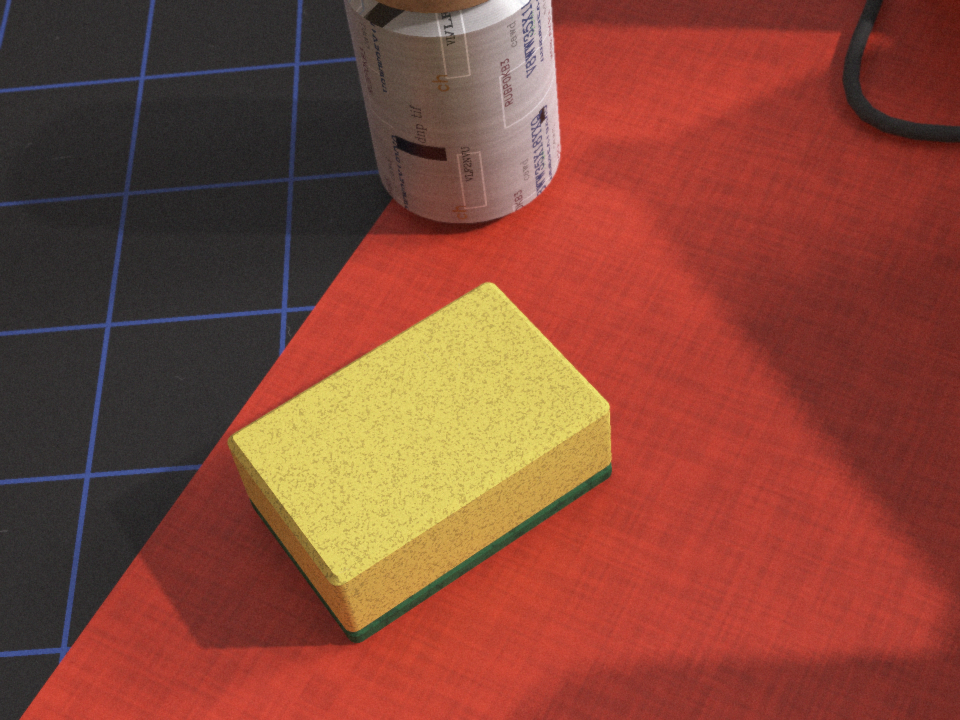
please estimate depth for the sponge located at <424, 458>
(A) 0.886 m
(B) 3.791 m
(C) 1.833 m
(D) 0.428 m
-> (D) 0.428 m
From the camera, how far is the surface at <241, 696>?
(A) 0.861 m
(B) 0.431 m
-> (B) 0.431 m
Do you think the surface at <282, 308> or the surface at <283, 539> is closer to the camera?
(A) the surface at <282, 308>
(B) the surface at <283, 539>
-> (B) the surface at <283, 539>
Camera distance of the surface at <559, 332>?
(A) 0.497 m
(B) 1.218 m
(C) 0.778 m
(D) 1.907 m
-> (A) 0.497 m
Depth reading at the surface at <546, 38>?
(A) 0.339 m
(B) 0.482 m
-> (B) 0.482 m
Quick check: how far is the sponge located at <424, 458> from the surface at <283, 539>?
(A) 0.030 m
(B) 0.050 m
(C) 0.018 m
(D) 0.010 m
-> (B) 0.050 m
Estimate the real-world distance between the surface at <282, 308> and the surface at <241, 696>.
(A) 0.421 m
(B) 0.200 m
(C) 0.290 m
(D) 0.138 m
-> (D) 0.138 m
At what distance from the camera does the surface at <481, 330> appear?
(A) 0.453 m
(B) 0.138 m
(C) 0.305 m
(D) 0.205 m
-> (A) 0.453 m
